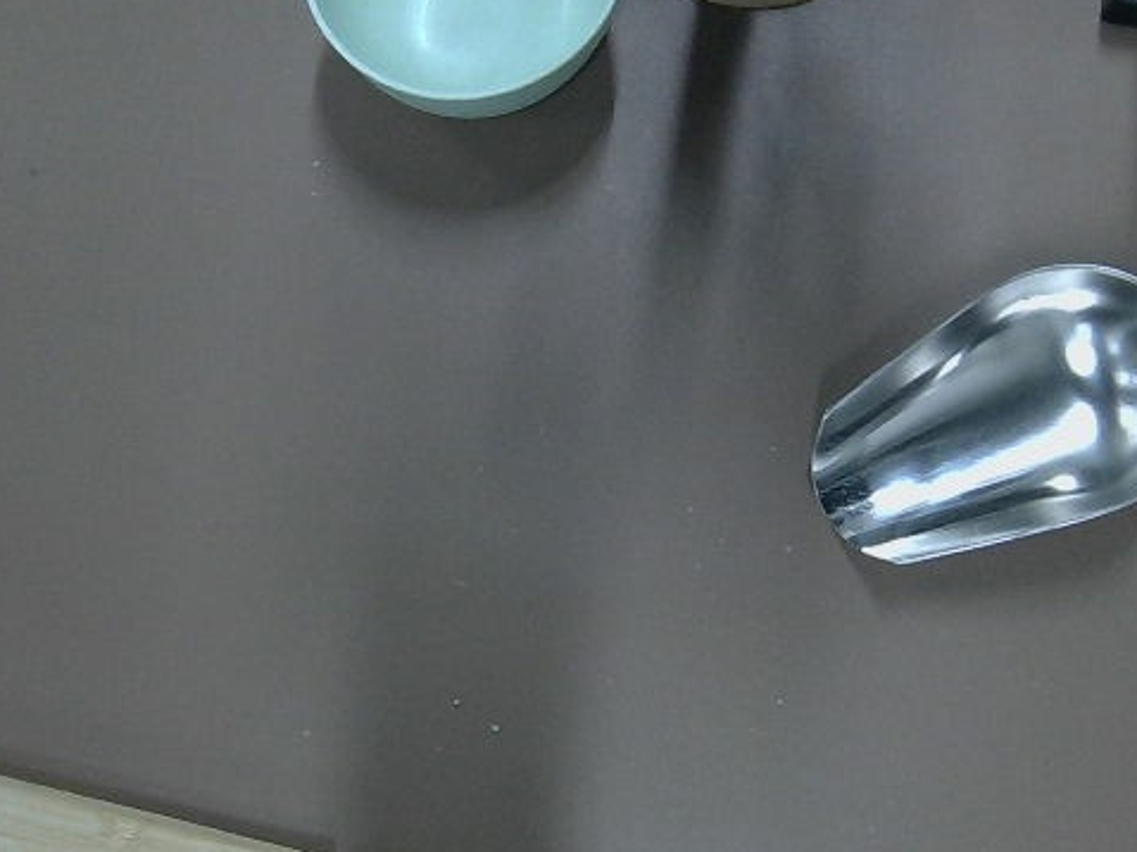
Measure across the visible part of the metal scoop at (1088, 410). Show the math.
Physical size: about 9.6 cm
Edges: (1047, 267), (1116, 507)
Size in the image = sqrt((1116 - 1047)^2 + (507 - 267)^2) = 250 px
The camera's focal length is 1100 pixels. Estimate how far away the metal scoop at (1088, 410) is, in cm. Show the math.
Depth = focal length * physical size / size in the image = 1100 * 9.6 / 250 = 42.2 cm
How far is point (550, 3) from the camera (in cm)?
47.9
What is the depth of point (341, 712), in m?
0.461
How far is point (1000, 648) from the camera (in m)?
0.447
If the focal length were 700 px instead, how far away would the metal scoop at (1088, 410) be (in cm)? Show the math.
Depth = focal length * physical size / size in the image = 700 * 9.6 / 250 = 26.9 cm
